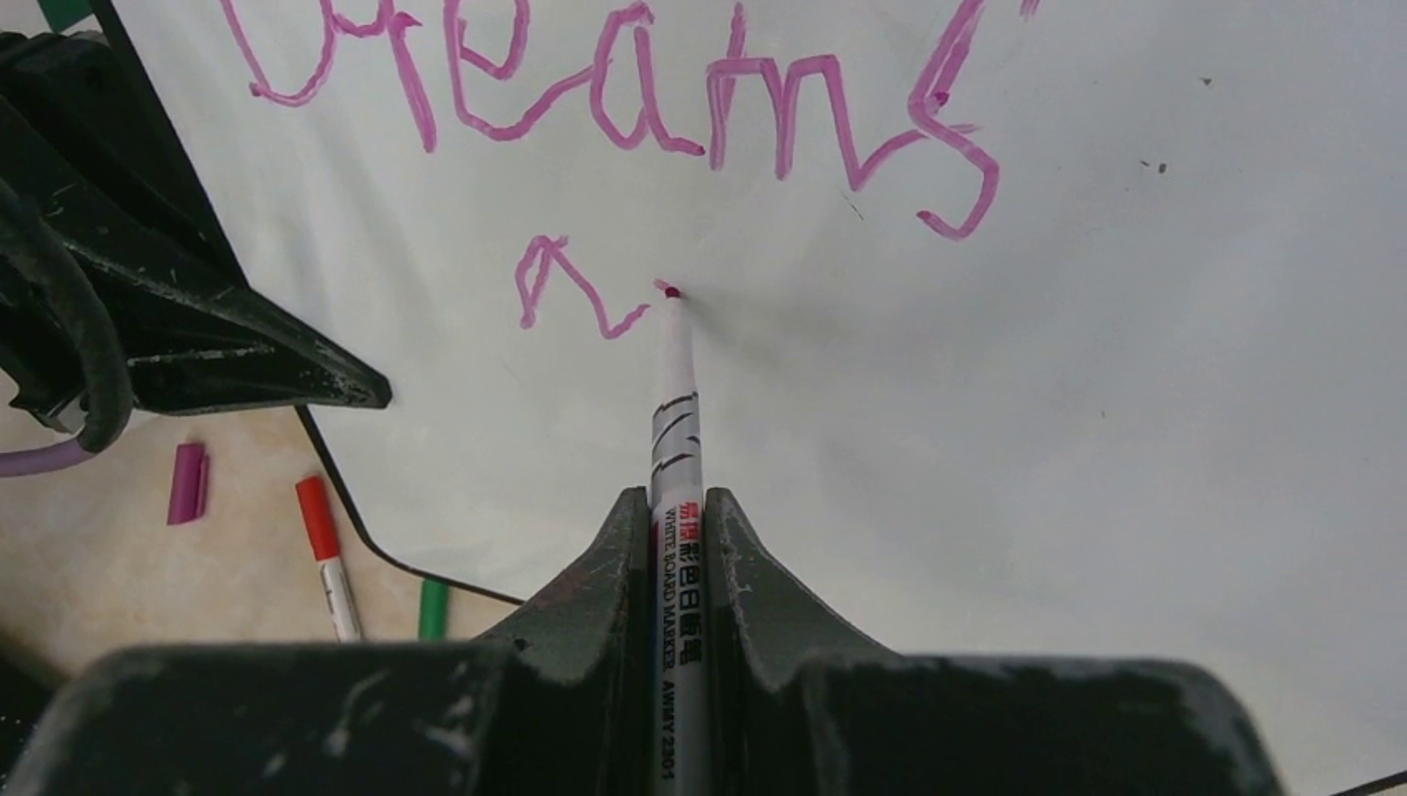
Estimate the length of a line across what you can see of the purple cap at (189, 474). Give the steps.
True size ≈ 4.0 cm
Endpoints: (185, 521), (192, 443)
Size in the image = √((192 - 185)² + (521 - 443)²) = 78 px
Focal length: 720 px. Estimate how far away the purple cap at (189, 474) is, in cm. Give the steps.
Depth = focal length · true size / size in the image = 720 · 4.0 / 78 = 36.9 cm
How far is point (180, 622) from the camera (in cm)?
36.9
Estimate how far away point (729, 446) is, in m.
0.215
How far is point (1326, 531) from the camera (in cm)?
18.1
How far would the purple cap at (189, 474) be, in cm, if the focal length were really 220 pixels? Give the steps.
Depth = focal length · true size / size in the image = 220 · 4.0 / 78 = 11.3 cm
